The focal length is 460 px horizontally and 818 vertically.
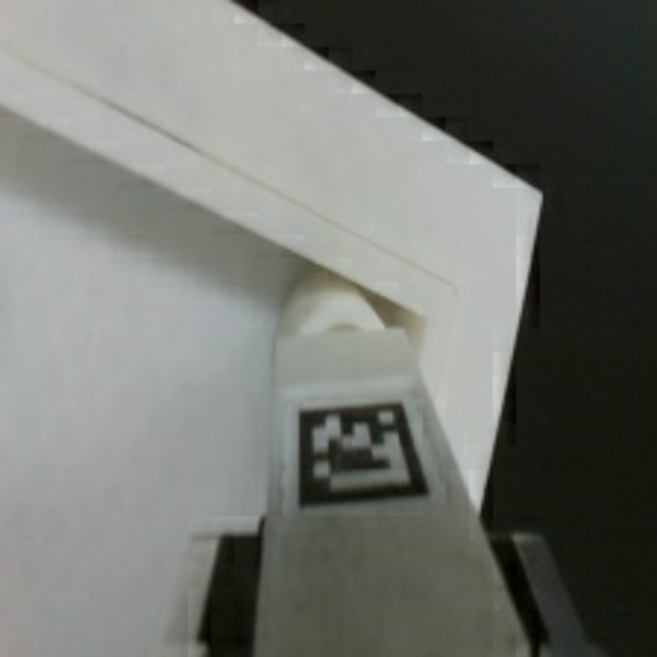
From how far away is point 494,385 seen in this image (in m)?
0.132

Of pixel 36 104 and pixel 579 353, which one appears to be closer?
pixel 36 104

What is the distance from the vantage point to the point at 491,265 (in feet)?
0.418

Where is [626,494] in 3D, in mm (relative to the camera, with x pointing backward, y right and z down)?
(-183, 115, 38)

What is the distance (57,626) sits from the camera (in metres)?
0.147

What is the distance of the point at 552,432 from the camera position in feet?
0.565

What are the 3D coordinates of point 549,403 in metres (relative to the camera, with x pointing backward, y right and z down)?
(-0.170, 0.079, 0.016)

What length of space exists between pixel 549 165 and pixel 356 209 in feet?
0.263

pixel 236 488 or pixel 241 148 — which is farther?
pixel 236 488

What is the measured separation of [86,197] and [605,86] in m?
0.167

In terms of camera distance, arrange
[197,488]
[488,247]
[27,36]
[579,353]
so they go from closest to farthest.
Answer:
1. [27,36]
2. [488,247]
3. [197,488]
4. [579,353]

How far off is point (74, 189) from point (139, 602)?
0.248 feet

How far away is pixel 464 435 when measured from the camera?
0.133 metres

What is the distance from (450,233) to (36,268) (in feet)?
0.379

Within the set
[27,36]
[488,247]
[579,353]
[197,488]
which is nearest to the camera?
[27,36]

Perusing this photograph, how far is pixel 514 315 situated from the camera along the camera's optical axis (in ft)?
0.428

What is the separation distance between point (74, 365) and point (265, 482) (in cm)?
6.1

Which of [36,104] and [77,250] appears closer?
[36,104]

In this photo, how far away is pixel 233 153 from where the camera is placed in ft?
0.364

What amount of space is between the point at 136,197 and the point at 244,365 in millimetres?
42

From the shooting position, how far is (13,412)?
13.6 centimetres

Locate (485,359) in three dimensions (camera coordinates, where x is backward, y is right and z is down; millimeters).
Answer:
(-131, 43, 6)

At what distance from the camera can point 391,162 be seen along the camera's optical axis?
11.8 centimetres
